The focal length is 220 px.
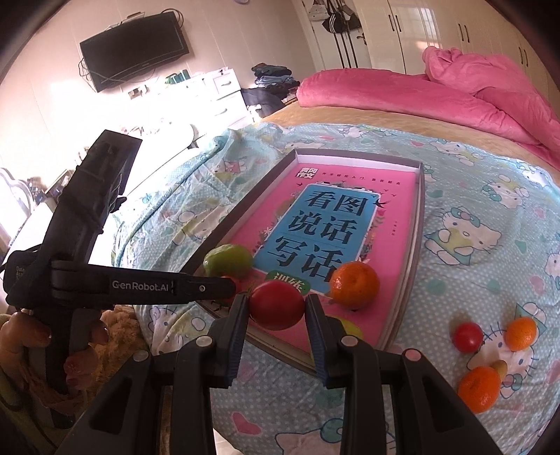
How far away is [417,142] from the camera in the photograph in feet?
1.157

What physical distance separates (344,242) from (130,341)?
0.981 ft

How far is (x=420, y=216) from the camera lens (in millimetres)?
196

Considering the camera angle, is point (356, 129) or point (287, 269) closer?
point (287, 269)

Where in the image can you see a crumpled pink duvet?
(438, 95)

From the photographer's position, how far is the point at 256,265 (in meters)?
0.245

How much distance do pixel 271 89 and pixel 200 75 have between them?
686 mm

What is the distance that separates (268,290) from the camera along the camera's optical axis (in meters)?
0.114

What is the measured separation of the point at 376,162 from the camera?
291 mm

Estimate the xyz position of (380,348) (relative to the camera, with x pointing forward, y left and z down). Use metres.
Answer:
(0.142, -0.081, 0.082)

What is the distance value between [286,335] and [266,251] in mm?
107

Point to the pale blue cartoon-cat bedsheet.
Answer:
(490, 196)

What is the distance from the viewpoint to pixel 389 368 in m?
0.063

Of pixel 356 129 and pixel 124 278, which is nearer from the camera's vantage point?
pixel 124 278

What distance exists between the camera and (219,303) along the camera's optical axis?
0.206 meters

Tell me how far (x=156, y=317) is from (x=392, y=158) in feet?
1.319

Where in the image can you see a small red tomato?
(467,337)

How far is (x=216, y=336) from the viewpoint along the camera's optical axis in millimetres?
83

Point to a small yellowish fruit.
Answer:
(499, 366)

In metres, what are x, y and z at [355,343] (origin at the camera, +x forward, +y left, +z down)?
(0.075, -0.031, 0.039)

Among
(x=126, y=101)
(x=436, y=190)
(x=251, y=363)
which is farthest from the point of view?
(x=126, y=101)

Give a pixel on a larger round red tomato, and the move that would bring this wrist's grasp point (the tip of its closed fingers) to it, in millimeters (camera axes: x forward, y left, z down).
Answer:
[277,305], offset (-19, 1, -5)
